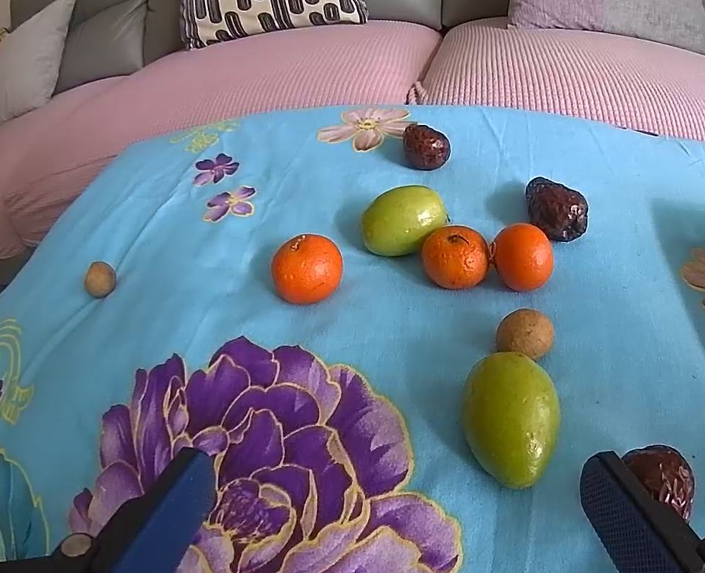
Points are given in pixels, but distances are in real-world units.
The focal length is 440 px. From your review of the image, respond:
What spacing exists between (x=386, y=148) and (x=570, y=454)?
10.66 inches

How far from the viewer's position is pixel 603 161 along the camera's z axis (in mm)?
300

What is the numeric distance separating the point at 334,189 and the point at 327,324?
12.4cm

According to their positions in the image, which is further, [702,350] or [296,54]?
[296,54]

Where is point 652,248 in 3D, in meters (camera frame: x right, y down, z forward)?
(0.187, -0.028, 0.231)

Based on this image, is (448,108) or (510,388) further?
(448,108)

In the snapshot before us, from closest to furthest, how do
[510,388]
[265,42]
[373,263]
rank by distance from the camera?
[510,388], [373,263], [265,42]

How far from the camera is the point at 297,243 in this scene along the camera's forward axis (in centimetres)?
23.4

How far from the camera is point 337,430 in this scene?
0.177 m

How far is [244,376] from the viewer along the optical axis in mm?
204

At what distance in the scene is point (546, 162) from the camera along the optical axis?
11.99 inches

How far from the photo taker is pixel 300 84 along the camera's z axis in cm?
51.8

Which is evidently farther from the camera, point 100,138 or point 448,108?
point 100,138

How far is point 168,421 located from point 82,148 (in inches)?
23.90

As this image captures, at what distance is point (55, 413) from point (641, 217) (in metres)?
0.387

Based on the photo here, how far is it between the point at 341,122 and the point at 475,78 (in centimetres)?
20.0

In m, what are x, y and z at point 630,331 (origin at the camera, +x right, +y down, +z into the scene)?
(0.140, 0.021, 0.190)

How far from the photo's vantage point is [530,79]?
44.5cm

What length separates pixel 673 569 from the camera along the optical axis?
0.169 feet

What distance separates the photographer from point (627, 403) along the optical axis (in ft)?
0.535

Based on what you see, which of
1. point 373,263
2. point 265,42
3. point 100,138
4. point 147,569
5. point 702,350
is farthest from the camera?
point 265,42

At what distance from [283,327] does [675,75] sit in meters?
0.601

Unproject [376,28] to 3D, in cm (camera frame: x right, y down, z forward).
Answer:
(3.5, -49.0, 73.3)
